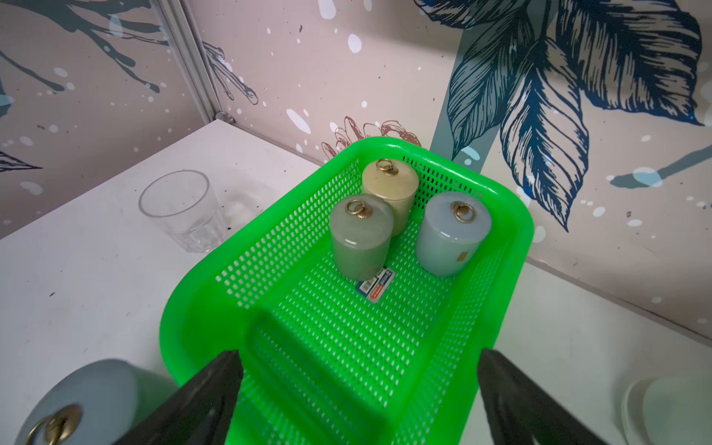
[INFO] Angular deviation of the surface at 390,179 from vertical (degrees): 73
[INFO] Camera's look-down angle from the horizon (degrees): 50
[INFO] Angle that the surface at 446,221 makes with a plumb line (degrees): 68
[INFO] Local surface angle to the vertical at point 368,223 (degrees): 71
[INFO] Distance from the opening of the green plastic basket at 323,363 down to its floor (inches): 4
